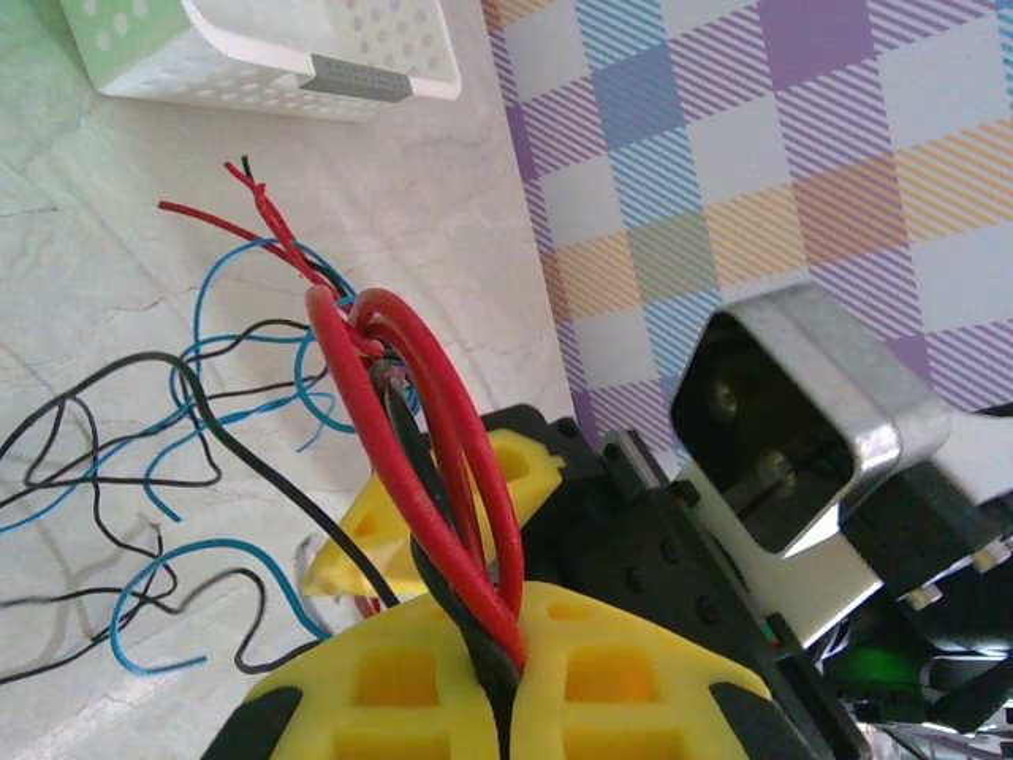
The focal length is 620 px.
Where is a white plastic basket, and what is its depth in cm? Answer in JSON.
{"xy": [325, 59], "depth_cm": 29.3}
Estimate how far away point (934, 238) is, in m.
0.58
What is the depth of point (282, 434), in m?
0.34
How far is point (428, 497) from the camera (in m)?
0.06
